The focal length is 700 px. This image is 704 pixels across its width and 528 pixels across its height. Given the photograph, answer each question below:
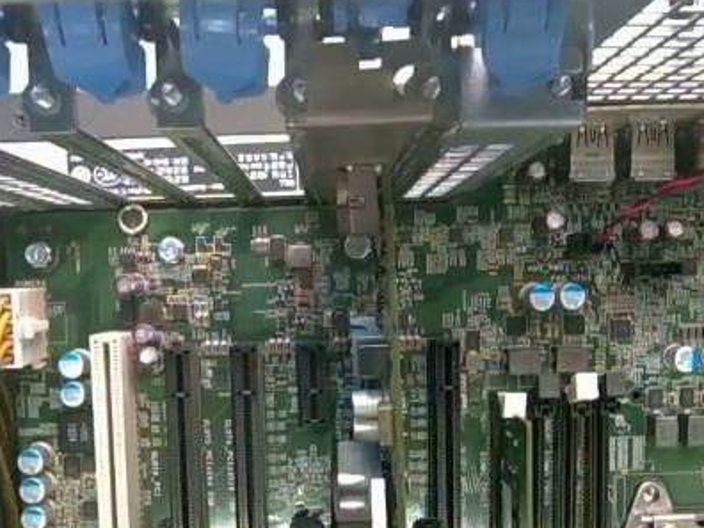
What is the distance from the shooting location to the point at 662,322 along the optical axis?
0.22 m

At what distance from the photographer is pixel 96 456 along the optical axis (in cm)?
20.5

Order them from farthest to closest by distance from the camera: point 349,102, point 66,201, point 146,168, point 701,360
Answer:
point 701,360
point 66,201
point 146,168
point 349,102

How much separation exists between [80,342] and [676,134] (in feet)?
0.62

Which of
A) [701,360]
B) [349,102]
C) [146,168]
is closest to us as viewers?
[349,102]

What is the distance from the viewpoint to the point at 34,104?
0.11 m

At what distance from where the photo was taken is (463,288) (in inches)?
8.70

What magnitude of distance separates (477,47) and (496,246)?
122 millimetres

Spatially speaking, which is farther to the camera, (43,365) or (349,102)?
(43,365)

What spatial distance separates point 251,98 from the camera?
0.372 feet

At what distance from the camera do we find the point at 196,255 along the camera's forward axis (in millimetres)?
219

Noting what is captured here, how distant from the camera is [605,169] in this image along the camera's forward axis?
0.682 feet

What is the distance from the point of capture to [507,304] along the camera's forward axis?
221 millimetres

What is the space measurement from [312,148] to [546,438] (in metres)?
0.14

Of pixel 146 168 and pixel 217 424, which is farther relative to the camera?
pixel 217 424

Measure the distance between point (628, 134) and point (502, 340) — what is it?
0.07m

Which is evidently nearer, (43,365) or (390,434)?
(390,434)

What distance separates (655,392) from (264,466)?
126 mm

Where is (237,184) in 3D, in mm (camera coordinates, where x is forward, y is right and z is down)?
(181, -29, -20)

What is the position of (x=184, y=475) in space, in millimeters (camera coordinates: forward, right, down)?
(215, -53, 67)

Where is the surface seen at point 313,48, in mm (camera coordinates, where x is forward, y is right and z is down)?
(110, -6, -33)

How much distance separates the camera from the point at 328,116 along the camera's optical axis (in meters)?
0.11

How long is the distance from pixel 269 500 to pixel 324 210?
0.09 metres
